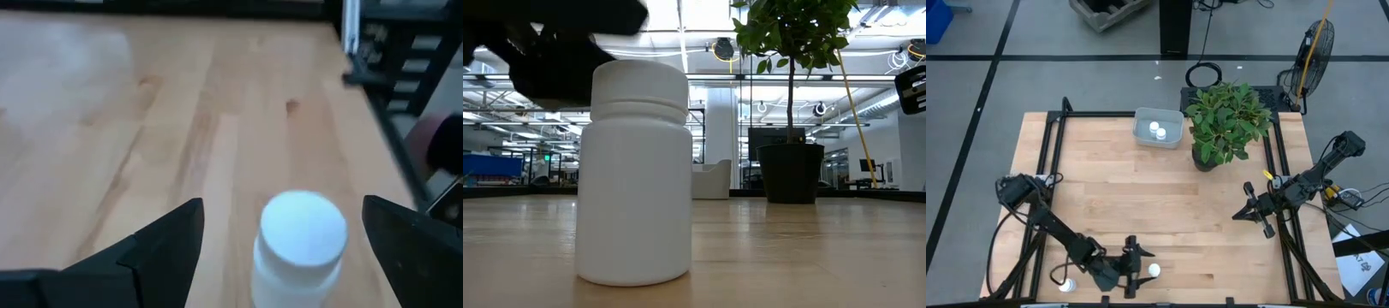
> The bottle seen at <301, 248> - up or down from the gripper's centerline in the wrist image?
down
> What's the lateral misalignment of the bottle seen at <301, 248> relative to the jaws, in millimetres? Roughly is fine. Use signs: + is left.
-7
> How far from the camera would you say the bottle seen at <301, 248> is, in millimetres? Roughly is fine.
105
